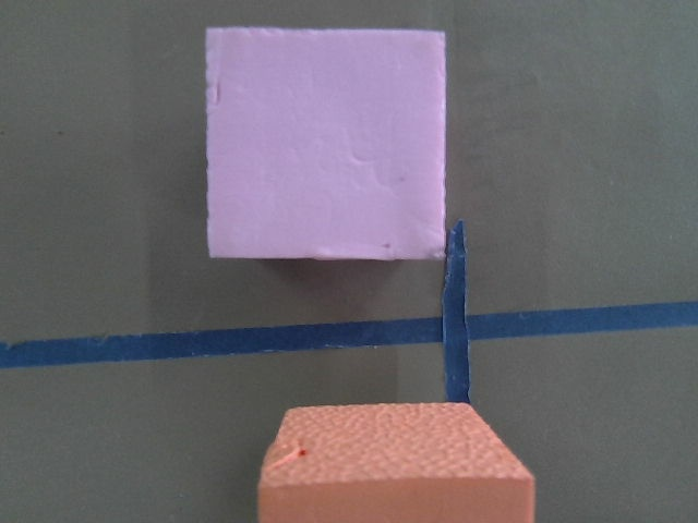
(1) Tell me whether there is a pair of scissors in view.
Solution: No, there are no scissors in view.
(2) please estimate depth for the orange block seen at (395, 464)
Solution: The depth is 11.3cm.
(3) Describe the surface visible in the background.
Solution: A plain grey-brown surface with blue tape
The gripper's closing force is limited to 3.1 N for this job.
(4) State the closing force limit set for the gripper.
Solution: 3.1 N
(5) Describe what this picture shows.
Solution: A pinkish-purple square block sits on a grey-brown surface marked with crossing strips of blue tape, with an orange textured block at the bottom edge.
